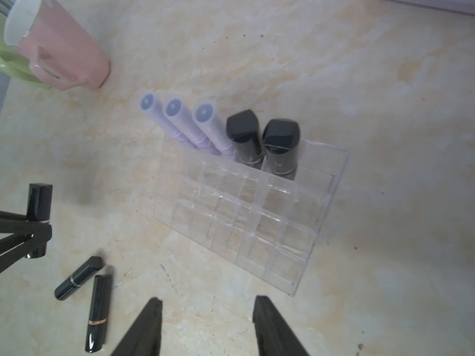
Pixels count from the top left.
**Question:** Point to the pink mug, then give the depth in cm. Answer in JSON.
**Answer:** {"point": [61, 43], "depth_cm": 26.8}

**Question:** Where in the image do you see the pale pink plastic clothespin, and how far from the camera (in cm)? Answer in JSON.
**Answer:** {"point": null, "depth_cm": null}

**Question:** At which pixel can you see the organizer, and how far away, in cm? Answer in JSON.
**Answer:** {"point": [250, 229], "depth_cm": 20.6}

